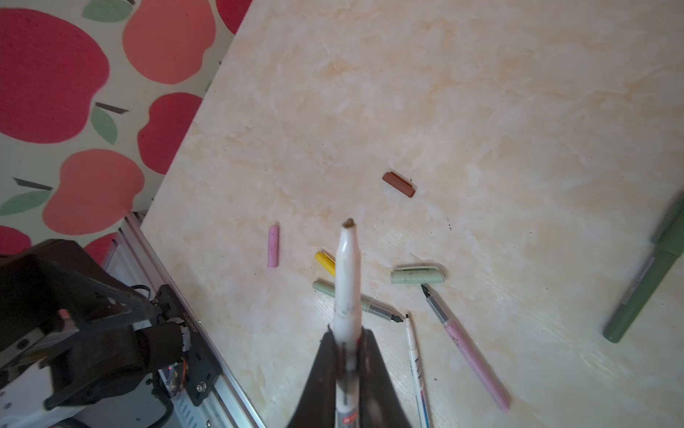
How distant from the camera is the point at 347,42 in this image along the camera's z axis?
361 millimetres

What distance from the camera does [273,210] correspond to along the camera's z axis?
1.267 feet

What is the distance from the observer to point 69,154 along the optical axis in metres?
0.442

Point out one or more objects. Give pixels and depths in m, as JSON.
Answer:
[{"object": "white pen", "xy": [347, 284], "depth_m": 0.078}]

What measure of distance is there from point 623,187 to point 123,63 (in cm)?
71.0

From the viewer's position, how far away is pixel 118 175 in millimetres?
513

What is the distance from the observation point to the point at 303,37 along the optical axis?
0.400 metres

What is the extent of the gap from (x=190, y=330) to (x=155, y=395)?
125 millimetres

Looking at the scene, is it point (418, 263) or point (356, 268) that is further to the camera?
point (418, 263)

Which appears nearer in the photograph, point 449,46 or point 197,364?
point 449,46

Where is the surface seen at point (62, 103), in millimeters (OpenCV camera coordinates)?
(-456, -169, 402)

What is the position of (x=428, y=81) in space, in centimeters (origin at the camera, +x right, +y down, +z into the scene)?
(11.0, -15.6, 30.1)

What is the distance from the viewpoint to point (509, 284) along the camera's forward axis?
244 millimetres

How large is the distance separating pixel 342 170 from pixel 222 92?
12.39 inches

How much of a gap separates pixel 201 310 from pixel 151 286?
145mm

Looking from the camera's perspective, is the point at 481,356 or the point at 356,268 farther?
the point at 481,356

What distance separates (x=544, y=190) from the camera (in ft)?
0.786

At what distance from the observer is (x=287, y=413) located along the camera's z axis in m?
0.336
